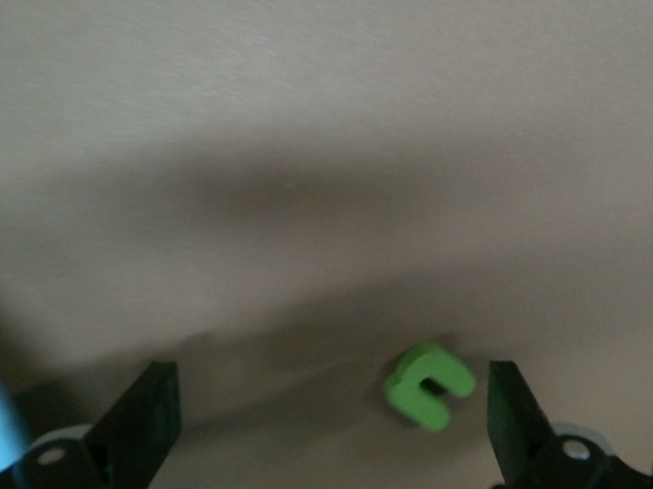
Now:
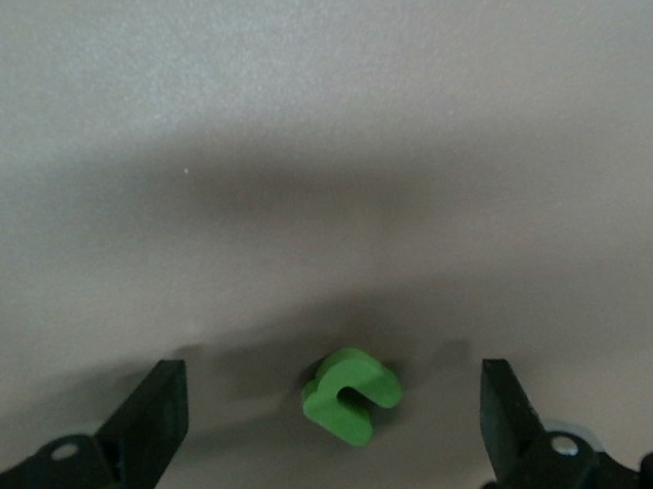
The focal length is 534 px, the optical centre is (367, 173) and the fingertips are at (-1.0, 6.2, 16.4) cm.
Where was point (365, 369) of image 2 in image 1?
[443, 361]
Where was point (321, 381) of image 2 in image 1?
[405, 372]
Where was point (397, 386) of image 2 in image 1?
[470, 378]
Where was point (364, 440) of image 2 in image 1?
[442, 425]
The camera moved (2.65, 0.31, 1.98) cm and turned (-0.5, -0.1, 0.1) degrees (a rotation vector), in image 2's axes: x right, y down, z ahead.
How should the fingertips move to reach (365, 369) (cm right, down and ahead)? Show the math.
Same point in image 1: (443, 361)
Lens distortion: small
With the camera's turn undone = (443, 361) rotated by (0.5, 0.1, -0.1) degrees = (444, 356)
Disparity in x = 444 - 365 = 79 px
Pixels from centre = 444 - 367 = 77 px
Depth = (focal length * move right - pixels from centre * move ahead) / disparity = (534 * 2.65 - 77 * 1.98) / 79 = (1415.1 - 152.46) / 79 = 1262.64 / 79 = 16.0 cm
Right of the camera = (x - centre x) * depth / focal length = (365 - 367) * 16.0 / 534 = -0.1 cm
Down from the camera = (y - centre y) * depth / focal length = (369 - 173) * 16.0 / 534 = 5.9 cm
Offset = (right, down, depth) - fingertips = (-0.1, 5.9, 16.0) - (-1.0, 6.2, 16.4) = (0.9, -0.3, -0.4) cm
Would the fingertips close on that exact spot? yes
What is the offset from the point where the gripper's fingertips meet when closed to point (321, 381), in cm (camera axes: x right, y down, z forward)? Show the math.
Same point in image 1: (405, 372)
Lens distortion: small
With the camera's turn undone = (405, 372) rotated by (0.5, 0.1, -0.1) degrees = (406, 367)
Disparity in x = 406 - 321 = 85 px
Pixels from centre = 406 - 367 = 39 px
Depth = (focal length * move right - pixels from centre * move ahead) / disparity = (534 * 2.65 - 39 * 1.98) / 85 = (1415.1 - 77.22) / 85 = 1337.88 / 85 = 15.7 cm
Right of the camera = (x - centre x) * depth / focal length = (321 - 367) * 15.7 / 534 = -1.4 cm
Down from the camera = (y - centre y) * depth / focal length = (381 - 173) * 15.7 / 534 = 6.1 cm
Offset = (right, down, depth) - fingertips = (-1.4, 6.1, 15.7) - (-1.0, 6.2, 16.4) = (-0.4, -0.1, -0.7) cm
Would the fingertips close on that exact spot? yes
